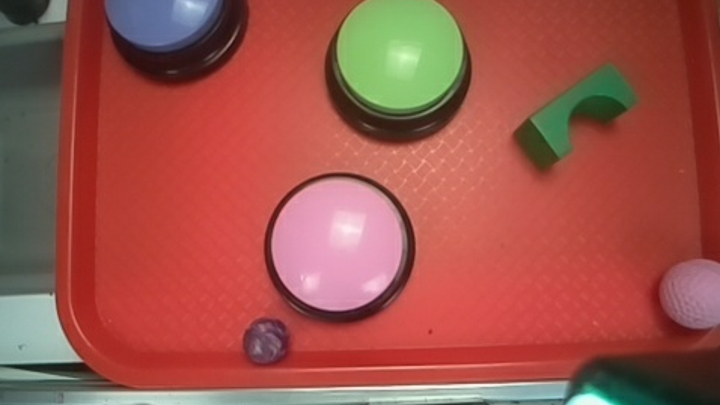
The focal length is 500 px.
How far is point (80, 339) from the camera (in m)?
0.283
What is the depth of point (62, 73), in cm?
29.7
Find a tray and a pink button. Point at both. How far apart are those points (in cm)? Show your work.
Tray: pixel (164, 250), depth ≈ 30.1 cm
Pink button: pixel (336, 244), depth ≈ 26.7 cm
Offset across the image ≈ 10.8 cm
Depth offset = 30.1 - 26.7 = 3.4 cm
Distance = sqrt(offset across the image^2 + depth offset^2) = sqrt(10.8^2 + 3.4^2) = 11.3 cm
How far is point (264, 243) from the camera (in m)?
0.301
